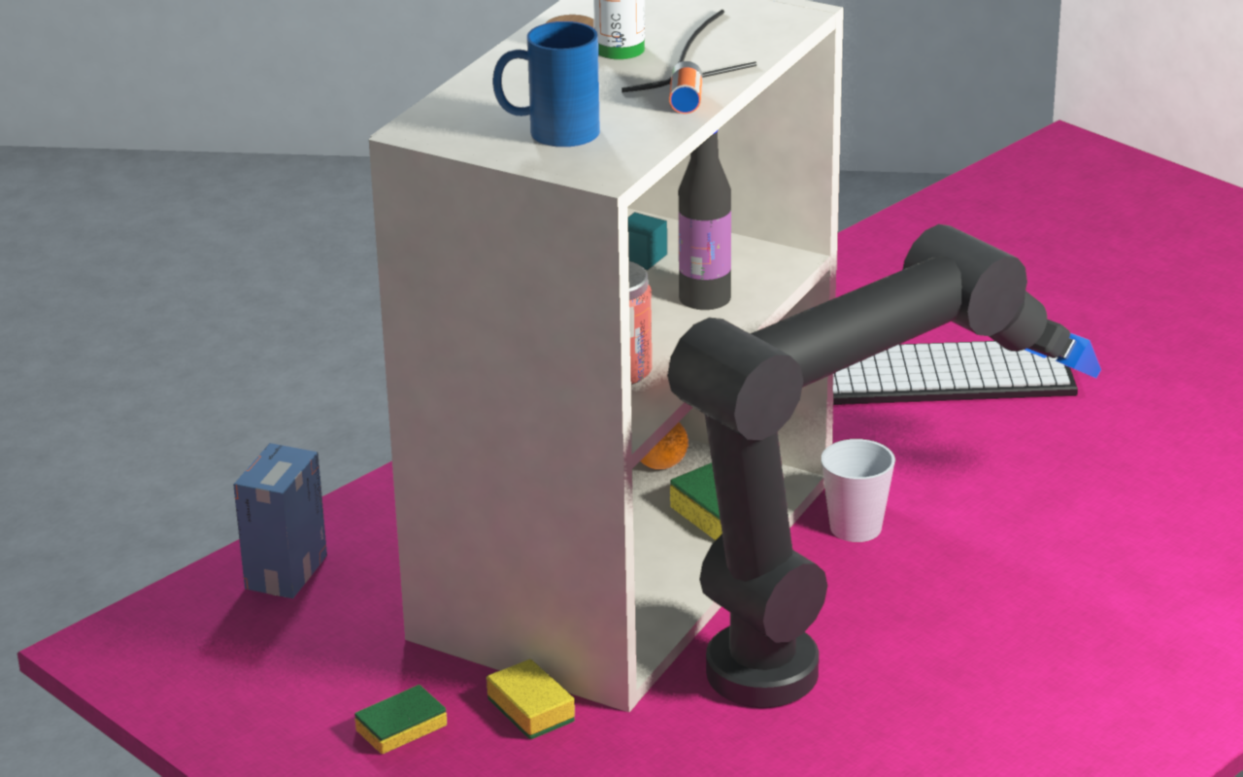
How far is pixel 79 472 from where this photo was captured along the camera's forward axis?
5036 mm

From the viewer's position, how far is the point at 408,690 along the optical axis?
119.06 inches

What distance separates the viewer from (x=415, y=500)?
9.945ft

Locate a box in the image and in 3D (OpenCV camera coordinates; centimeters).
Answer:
[281,520], at (-39.3, 15.2, 316.2)

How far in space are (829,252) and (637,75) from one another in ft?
1.337

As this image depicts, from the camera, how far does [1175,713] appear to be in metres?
3.003

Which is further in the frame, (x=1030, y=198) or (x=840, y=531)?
(x=1030, y=198)

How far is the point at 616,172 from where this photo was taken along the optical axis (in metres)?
2.743

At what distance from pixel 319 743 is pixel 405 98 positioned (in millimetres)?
3236

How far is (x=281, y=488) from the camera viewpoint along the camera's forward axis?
3151 millimetres

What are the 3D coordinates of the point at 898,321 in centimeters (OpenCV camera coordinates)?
(29.9, -7.2, 295.8)

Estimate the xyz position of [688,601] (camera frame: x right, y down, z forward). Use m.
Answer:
(0.077, 0.247, 3.169)

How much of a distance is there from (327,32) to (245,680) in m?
3.113

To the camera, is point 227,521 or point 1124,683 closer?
point 1124,683

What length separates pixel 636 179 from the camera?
2.729 meters

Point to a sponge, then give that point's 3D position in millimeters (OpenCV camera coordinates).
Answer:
[530, 698], at (-99, 339, 2994)

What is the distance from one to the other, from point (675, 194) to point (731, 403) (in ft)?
1.892

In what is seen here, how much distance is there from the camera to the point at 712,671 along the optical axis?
304.0cm
